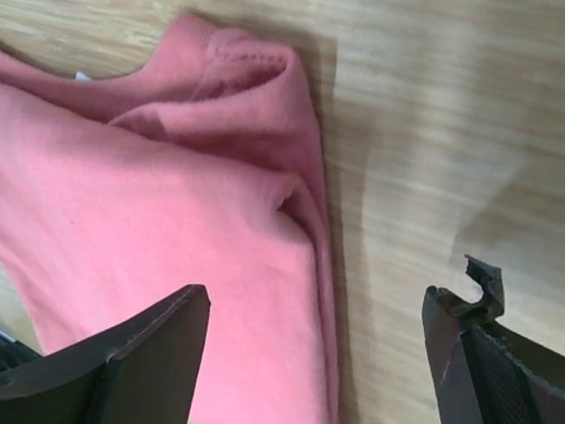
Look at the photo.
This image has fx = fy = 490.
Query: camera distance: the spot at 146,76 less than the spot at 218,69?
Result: no
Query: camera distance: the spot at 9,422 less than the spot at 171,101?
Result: yes
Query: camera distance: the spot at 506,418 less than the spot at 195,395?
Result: yes
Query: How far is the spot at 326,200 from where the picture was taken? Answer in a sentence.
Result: The spot at 326,200 is at a depth of 0.170 meters.
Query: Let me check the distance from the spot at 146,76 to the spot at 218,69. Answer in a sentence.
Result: The segment joining the spot at 146,76 and the spot at 218,69 has a length of 0.042 meters.
